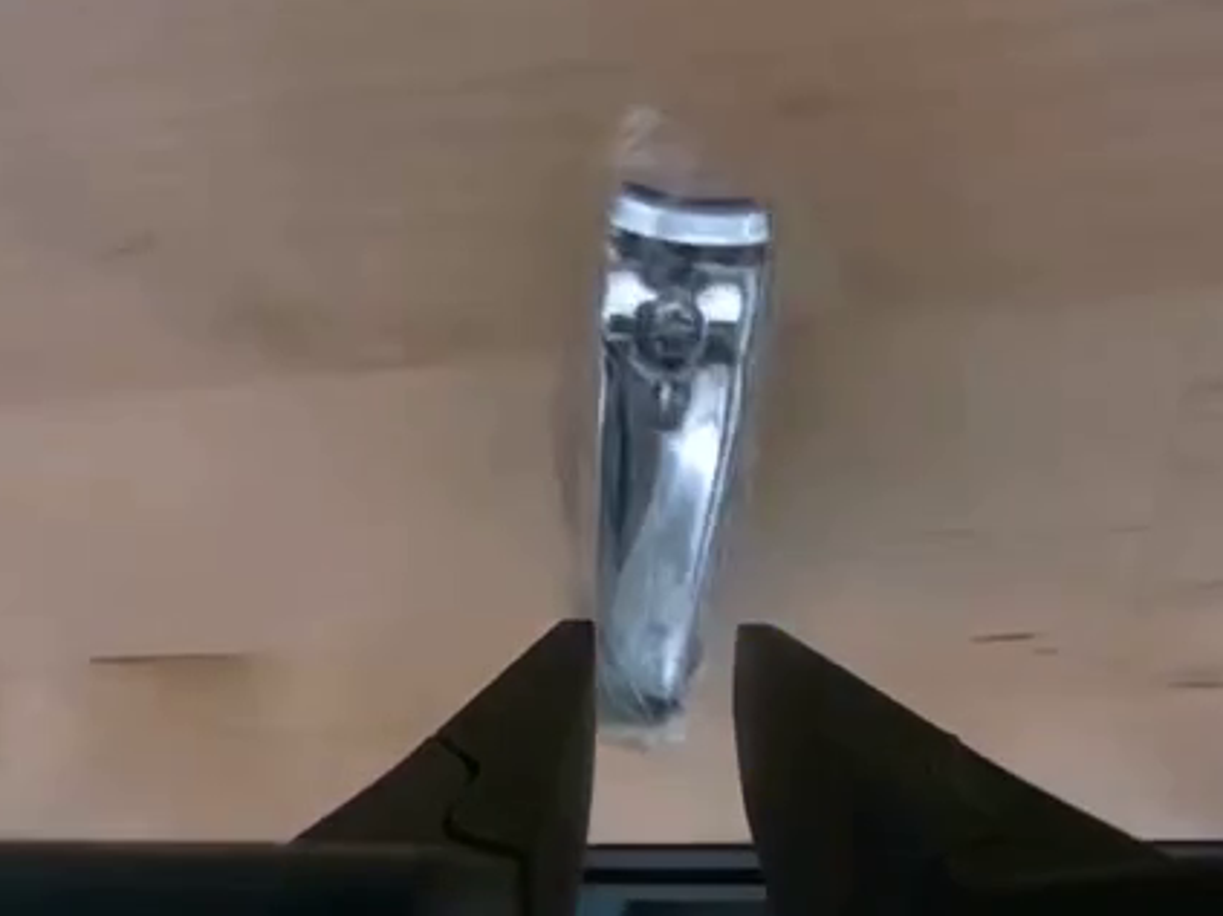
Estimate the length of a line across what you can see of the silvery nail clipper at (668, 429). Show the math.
Physical size ≈ 1.5 cm
Endpoints: (596, 422), (740, 437)
Size in the image = √((740 - 596)² + (437 - 422)²) = 145 px
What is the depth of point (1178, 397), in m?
0.100
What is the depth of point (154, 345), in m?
0.106
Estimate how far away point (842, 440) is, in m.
0.107
